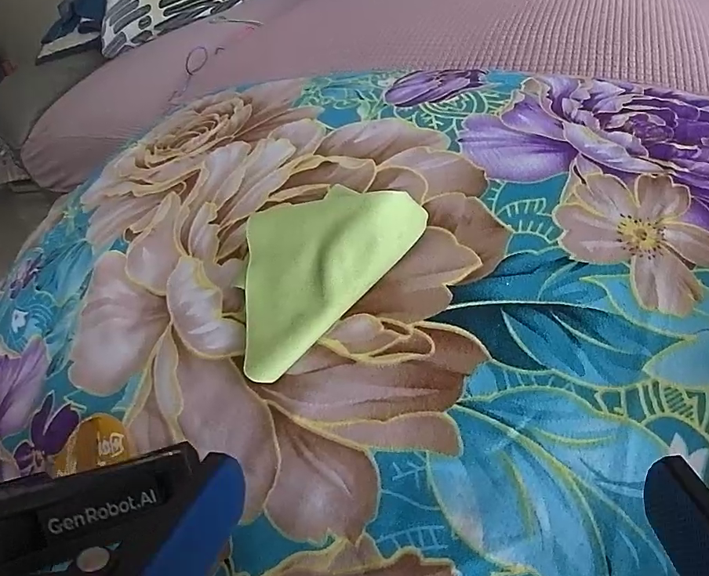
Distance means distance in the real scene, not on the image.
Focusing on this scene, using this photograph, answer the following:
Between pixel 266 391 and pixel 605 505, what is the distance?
0.141 meters

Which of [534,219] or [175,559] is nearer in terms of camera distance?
[175,559]

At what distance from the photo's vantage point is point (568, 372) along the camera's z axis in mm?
158

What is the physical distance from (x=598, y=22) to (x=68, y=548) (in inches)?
19.78

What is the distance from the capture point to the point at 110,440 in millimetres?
197

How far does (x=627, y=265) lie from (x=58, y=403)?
0.311m

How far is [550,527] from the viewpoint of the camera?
0.414ft

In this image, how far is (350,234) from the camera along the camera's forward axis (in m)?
0.208

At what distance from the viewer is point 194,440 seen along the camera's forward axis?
201 millimetres

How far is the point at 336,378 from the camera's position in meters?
0.191

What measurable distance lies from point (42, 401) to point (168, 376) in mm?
108

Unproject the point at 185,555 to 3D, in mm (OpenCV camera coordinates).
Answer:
(-36, 51, 81)

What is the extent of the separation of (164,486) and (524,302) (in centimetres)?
14.9

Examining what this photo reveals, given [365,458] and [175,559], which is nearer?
[175,559]

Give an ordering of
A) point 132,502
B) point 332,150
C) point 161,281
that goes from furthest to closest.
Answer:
point 332,150 → point 161,281 → point 132,502

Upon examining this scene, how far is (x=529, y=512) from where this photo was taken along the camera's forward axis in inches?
5.19

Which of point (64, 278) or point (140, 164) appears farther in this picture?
point (140, 164)

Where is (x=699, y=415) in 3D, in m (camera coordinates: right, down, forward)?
(0.115, 0.043, 0.128)

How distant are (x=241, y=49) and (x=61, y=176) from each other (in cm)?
66.3

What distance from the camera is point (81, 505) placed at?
0.106 metres

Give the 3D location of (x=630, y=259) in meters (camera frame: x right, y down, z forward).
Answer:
(0.117, -0.014, 0.182)

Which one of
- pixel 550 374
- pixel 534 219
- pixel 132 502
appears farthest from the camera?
pixel 534 219

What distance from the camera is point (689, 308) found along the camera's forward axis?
0.511ft
